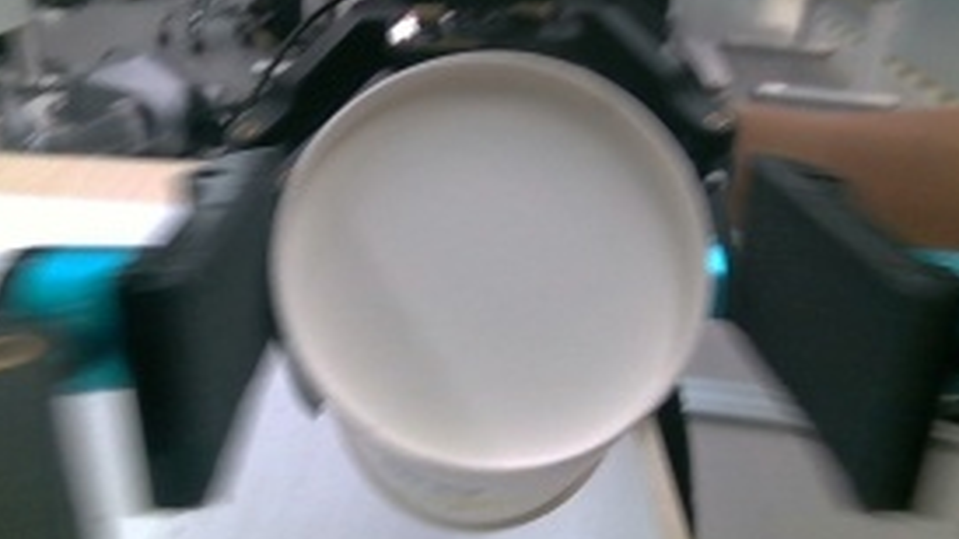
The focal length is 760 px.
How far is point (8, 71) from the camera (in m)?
2.447
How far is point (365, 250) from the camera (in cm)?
8.7
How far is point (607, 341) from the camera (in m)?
0.085
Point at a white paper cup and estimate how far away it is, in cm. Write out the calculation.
Location: (491, 281)
Edge pixels: (334, 120), (636, 422)
Apparent size = sqrt((636 - 334)^2 + (422 - 120)^2) = 427 px
Physical size ≈ 4.8 cm
Depth = focal length * physical size / apparent size = 760 * 4.8 / 427 = 8.5 cm
